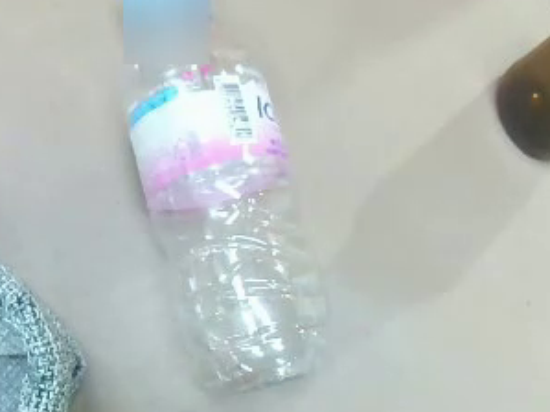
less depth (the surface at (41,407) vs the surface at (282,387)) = the surface at (41,407)
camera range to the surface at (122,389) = 0.245 m
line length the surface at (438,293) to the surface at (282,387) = 0.086 m
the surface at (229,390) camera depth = 0.257 m
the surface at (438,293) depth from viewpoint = 0.296 m
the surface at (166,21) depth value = 0.261 m
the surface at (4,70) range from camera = 0.266 m
